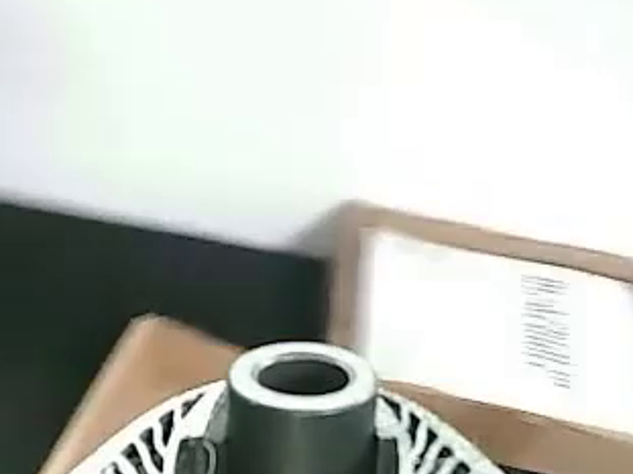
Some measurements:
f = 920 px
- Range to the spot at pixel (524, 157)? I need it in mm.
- 469 mm.
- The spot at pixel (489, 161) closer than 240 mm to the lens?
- No.
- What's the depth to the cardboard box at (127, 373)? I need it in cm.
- 42.3 cm.
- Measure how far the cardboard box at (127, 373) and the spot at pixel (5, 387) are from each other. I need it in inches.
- 2.6 in.
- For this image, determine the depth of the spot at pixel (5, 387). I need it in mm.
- 443 mm.
